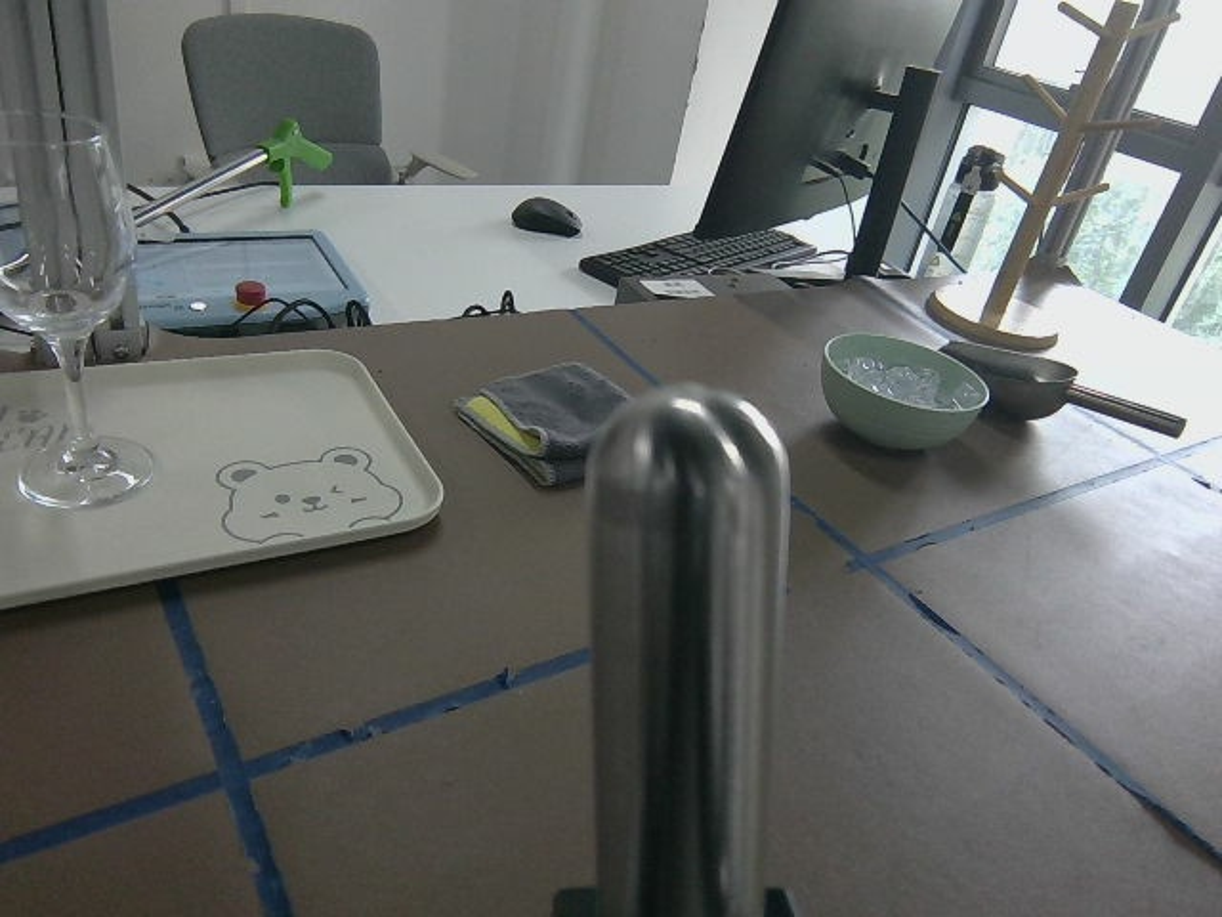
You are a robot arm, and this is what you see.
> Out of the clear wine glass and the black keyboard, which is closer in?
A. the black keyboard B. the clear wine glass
B
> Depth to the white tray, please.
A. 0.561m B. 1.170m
A
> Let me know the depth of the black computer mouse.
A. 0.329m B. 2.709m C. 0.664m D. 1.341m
D
